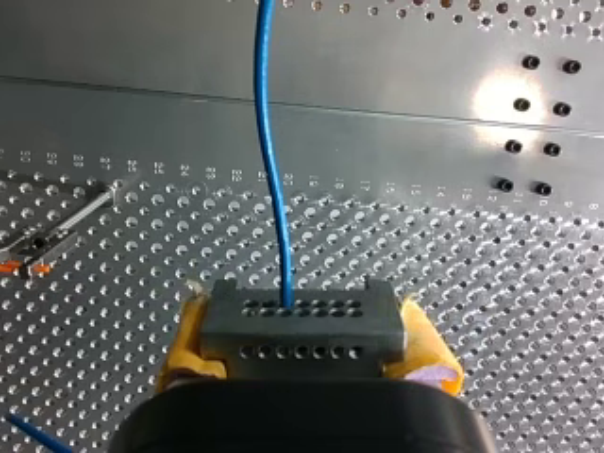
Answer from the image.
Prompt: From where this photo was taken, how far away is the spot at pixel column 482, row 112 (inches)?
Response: About 16.8 inches

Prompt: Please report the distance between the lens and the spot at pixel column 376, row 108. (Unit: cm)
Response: About 42.3 centimetres

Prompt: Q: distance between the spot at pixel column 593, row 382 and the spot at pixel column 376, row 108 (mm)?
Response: About 306 millimetres

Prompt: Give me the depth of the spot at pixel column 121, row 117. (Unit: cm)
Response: About 42.1 centimetres

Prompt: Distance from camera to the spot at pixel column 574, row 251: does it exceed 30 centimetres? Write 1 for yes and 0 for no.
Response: 1

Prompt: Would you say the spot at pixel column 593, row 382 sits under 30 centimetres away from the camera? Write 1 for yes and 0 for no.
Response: 0

